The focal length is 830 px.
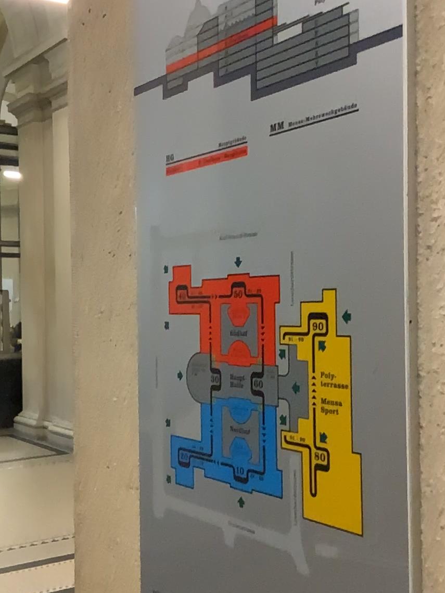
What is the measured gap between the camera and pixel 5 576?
15.7 ft

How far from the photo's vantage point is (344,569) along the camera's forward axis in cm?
72

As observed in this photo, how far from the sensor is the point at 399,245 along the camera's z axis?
2.20ft

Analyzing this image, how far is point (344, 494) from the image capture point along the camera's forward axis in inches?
28.1

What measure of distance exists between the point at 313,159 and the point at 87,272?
0.47 m

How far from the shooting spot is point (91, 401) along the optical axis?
1.12 m

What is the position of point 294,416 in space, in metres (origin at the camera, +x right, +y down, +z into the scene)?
(0.07, 0.11, 0.77)

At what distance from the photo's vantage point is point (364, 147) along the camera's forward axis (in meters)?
0.69

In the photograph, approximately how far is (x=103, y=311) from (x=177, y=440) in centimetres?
24

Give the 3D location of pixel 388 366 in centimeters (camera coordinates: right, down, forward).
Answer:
(13, 6, 68)

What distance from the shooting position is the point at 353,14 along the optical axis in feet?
2.30

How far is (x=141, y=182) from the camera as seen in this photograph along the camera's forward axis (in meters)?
0.98

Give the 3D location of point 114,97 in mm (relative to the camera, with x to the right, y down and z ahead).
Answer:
(-138, -255, 1063)

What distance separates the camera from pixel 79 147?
3.73 ft

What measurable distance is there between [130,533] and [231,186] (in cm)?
47
